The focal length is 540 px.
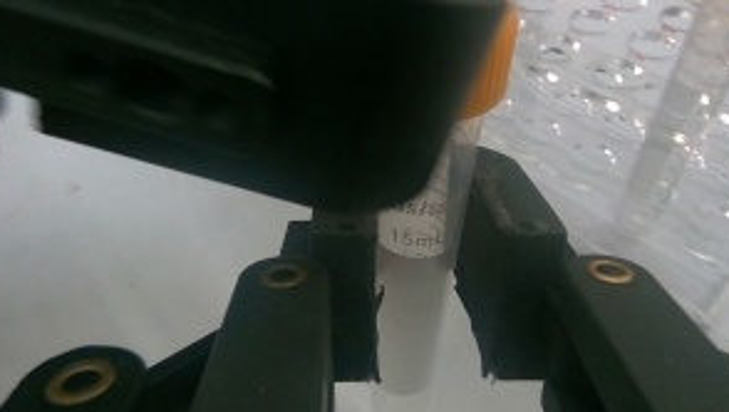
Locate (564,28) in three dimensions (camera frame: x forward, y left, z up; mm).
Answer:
(197, -74, 66)

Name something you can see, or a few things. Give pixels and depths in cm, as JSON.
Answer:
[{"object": "tube", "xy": [415, 311], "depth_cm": 11.2}]

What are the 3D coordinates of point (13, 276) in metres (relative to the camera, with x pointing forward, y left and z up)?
(0.224, 0.145, -0.029)

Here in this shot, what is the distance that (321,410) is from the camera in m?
0.06

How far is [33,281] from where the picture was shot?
22.2 cm

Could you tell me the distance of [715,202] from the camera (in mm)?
167

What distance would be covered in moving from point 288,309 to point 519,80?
15.2cm

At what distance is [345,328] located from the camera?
3.58 inches

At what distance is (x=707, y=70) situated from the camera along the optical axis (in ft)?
0.48

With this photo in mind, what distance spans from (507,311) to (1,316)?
205mm

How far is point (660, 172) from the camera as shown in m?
0.18

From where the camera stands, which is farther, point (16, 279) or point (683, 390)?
point (16, 279)

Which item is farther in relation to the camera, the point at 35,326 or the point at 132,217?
the point at 132,217

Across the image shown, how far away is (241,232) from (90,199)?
0.08 meters

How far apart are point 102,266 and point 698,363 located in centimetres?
21.9

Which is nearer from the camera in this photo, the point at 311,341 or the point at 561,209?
the point at 311,341

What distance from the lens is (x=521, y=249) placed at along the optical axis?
8.7 centimetres

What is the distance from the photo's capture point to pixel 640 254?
205 millimetres
